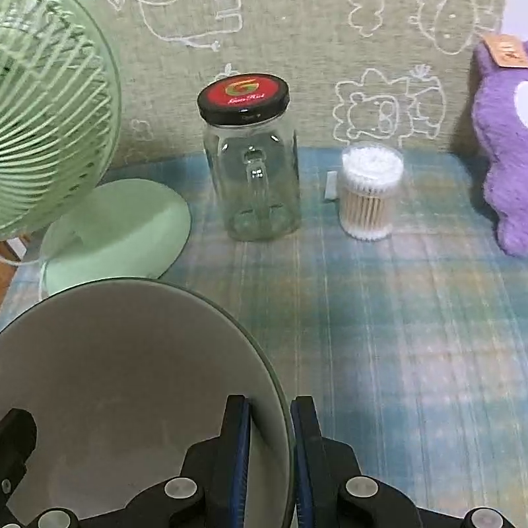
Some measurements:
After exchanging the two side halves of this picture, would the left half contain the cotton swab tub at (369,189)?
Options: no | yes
yes
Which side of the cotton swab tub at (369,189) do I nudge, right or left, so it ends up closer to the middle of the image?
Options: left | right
right
